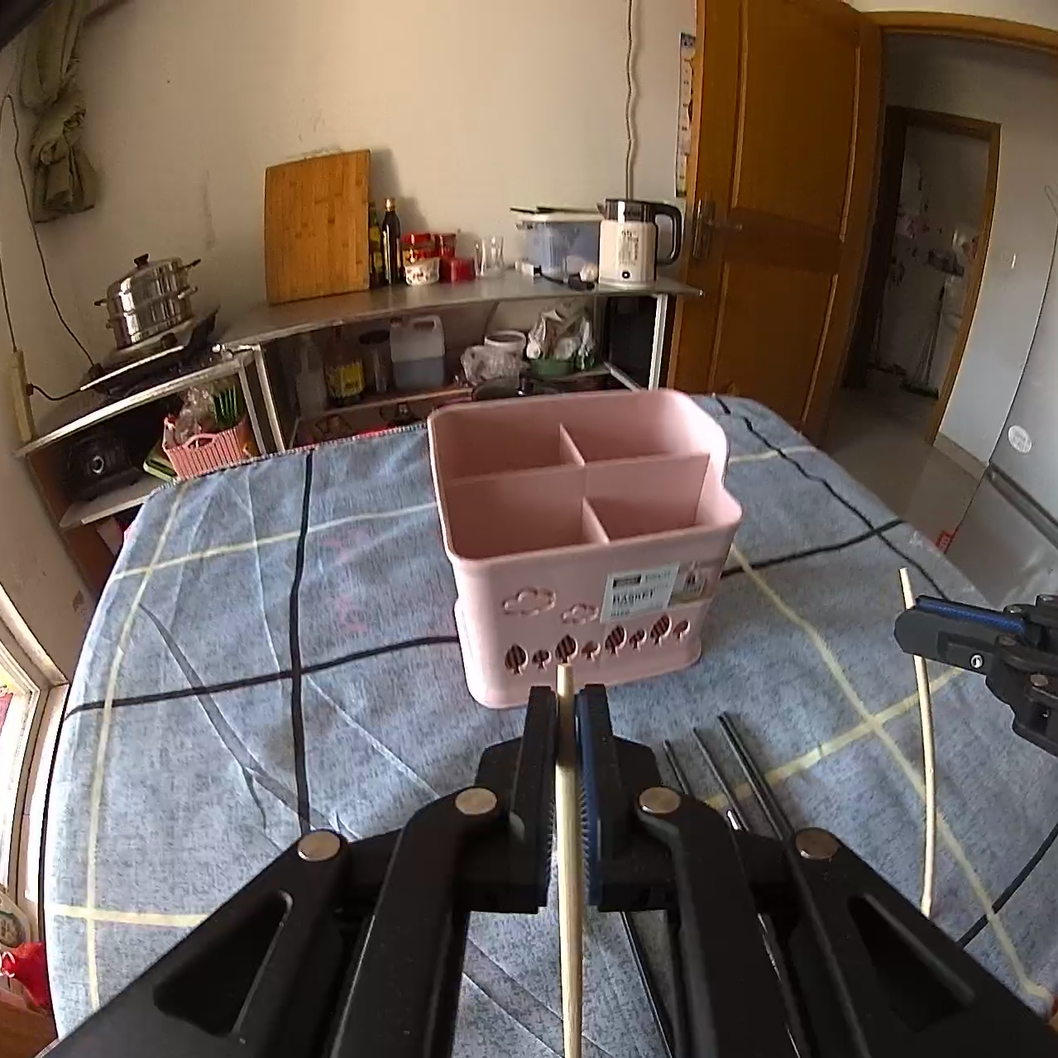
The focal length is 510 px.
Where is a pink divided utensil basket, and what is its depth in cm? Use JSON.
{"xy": [591, 520], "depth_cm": 25.3}
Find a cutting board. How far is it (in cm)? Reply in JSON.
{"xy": [315, 199], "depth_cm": 100.3}
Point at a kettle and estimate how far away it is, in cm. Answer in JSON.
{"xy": [628, 233], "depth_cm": 102.6}
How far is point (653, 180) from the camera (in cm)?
131.3
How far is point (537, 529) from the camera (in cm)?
26.3
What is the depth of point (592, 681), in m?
0.293
